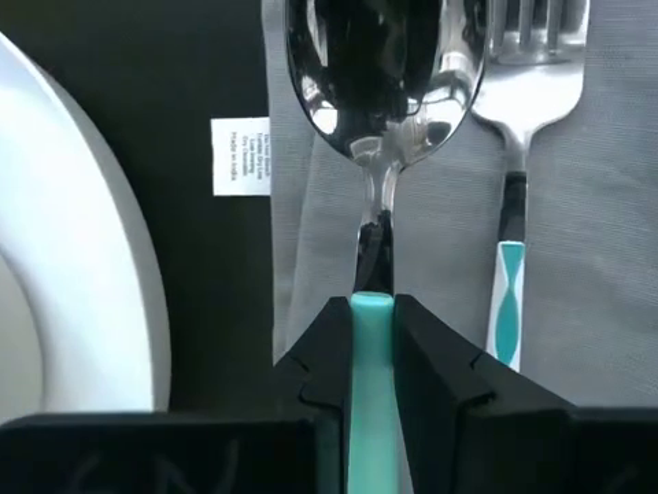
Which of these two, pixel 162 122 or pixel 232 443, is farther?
pixel 162 122

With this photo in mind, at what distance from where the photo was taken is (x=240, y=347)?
0.521 ft

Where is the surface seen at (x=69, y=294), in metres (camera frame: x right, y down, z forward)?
(-0.102, 0.019, 0.177)

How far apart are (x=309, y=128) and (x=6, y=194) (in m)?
0.13

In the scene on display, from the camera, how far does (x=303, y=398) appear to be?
6.1 centimetres

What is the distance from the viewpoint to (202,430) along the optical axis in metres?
0.04

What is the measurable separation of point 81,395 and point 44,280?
0.161 ft

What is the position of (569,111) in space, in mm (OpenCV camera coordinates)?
(62, -35, 113)

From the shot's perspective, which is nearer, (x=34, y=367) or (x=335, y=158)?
(x=335, y=158)

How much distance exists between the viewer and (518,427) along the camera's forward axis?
46 millimetres

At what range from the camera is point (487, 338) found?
123mm

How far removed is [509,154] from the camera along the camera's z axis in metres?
0.12

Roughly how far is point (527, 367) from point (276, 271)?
81mm

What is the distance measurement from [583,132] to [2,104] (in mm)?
196

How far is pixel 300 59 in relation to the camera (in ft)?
0.32

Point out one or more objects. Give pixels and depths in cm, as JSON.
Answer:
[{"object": "teal-handled spoon", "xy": [373, 62], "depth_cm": 9.4}, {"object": "teal-handled fork", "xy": [525, 83], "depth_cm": 11.5}]

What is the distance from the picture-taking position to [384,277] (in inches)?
4.04

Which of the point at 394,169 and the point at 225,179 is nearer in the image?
the point at 394,169
